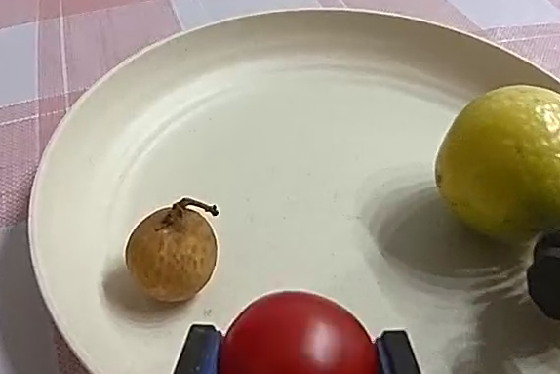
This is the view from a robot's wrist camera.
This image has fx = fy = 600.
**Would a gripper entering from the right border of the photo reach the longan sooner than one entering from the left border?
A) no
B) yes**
A) no

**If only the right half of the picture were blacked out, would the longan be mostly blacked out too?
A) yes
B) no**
B) no

